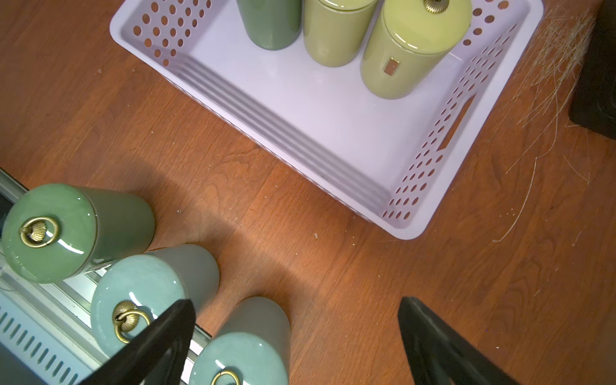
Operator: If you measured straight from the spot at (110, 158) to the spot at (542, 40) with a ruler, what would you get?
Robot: Around 0.574 m.
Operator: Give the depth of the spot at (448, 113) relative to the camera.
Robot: The spot at (448, 113) sits about 0.238 m away.
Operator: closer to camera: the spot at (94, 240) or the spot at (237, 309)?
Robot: The spot at (94, 240) is nearer the lens.
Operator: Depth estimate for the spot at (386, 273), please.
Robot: Approximately 0.254 m.
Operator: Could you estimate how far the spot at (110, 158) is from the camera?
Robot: Depth: 0.271 m.
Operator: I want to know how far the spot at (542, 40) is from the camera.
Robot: The camera is 0.283 m from the spot at (542, 40).
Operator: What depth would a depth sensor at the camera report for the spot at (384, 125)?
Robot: 0.271 m or so.
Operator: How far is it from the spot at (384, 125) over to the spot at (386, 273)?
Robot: It's about 0.167 m.
